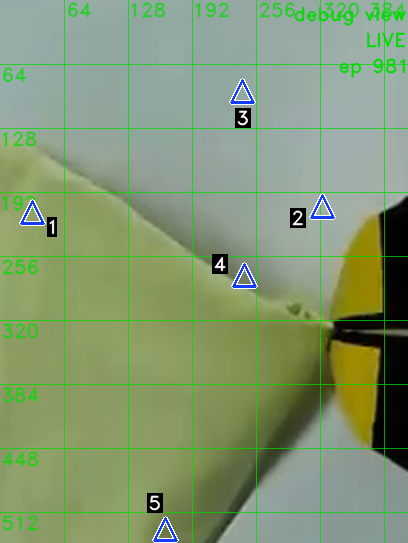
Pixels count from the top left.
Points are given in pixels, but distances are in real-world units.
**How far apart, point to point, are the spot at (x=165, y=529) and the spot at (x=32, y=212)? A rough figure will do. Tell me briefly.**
I'd say 160 millimetres.

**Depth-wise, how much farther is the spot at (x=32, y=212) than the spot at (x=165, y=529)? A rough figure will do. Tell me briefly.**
Estimated 46 millimetres.

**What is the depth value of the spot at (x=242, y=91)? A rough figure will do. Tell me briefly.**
The camera is 153 millimetres from the spot at (x=242, y=91).

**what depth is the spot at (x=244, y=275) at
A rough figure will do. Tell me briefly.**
It's about 150 millimetres away.

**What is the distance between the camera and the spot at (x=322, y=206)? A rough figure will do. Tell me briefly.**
It's roughly 137 millimetres from the lens.

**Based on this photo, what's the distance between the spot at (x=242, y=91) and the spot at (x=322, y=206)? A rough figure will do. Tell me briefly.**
I get 52 millimetres.

